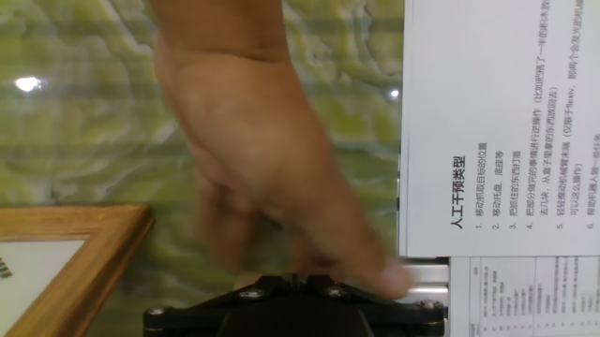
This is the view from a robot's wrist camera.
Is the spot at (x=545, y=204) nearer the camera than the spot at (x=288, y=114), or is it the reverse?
The spot at (x=288, y=114).

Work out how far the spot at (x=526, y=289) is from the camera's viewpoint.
0.301 metres.

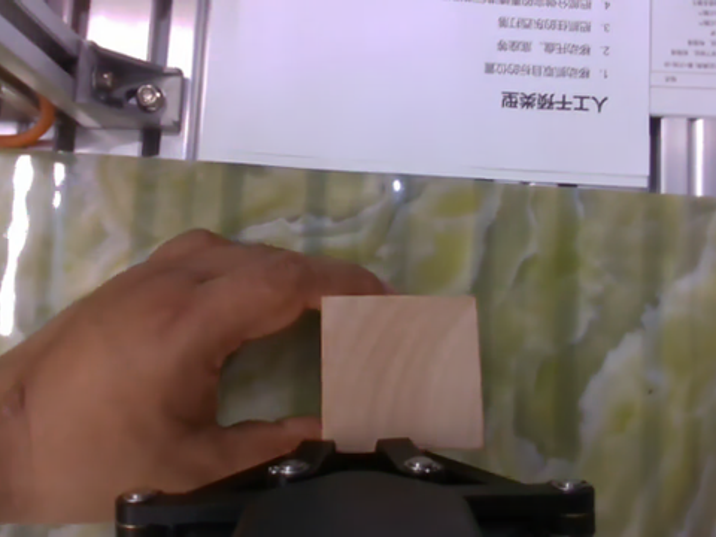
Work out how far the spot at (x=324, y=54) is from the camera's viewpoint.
0.324 metres.

